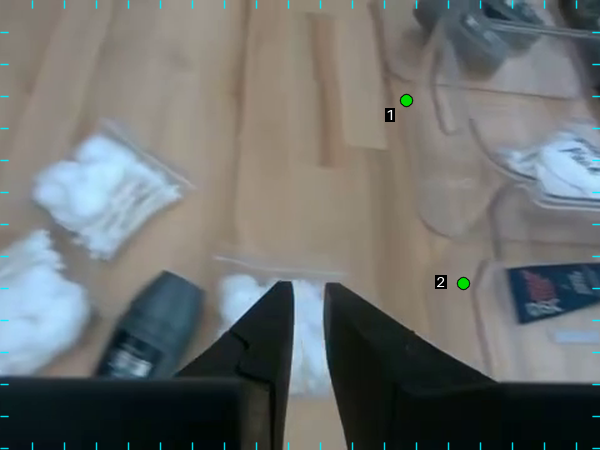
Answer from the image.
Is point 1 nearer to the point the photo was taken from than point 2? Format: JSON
{"answer": false}
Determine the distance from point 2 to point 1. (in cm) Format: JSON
{"answer_cm": 18.9}
